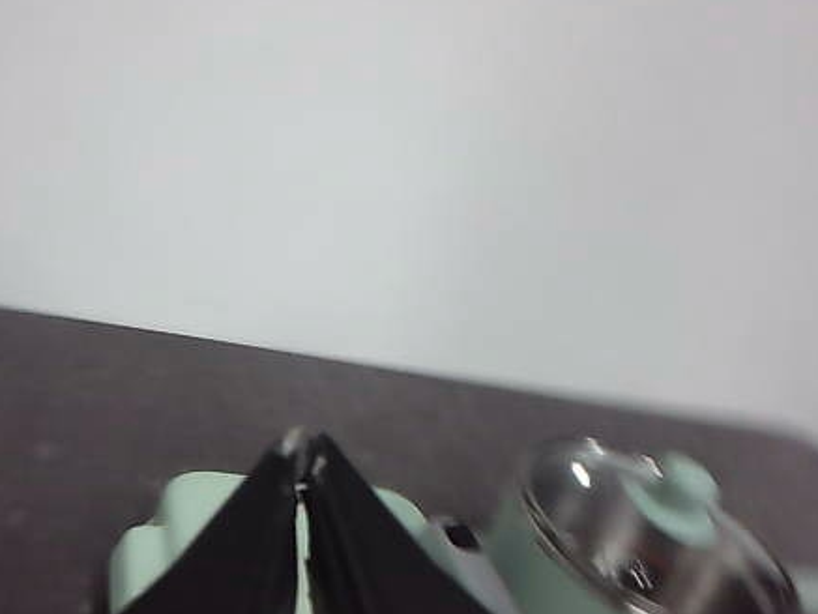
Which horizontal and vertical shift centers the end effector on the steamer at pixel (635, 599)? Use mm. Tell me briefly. Shift 159 mm right and 226 mm down.
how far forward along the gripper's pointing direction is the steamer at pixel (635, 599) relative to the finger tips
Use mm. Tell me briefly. 223 mm or so.
